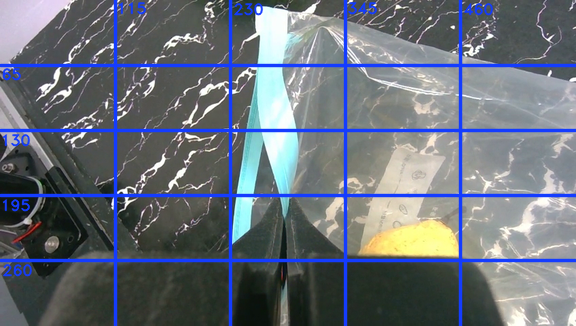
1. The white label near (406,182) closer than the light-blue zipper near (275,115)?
No.
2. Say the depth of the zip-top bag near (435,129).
29.1 centimeters.
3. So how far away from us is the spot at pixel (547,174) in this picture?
25.5 centimeters.
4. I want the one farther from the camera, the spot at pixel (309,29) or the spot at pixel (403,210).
The spot at pixel (309,29).
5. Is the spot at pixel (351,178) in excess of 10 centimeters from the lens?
Yes.
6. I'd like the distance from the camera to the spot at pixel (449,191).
27.2 centimeters.
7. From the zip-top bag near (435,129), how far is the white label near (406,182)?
6.1 centimeters.
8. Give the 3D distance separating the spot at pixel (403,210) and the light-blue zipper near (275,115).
19.5 centimeters.
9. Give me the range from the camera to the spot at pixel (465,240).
25.5 centimeters.
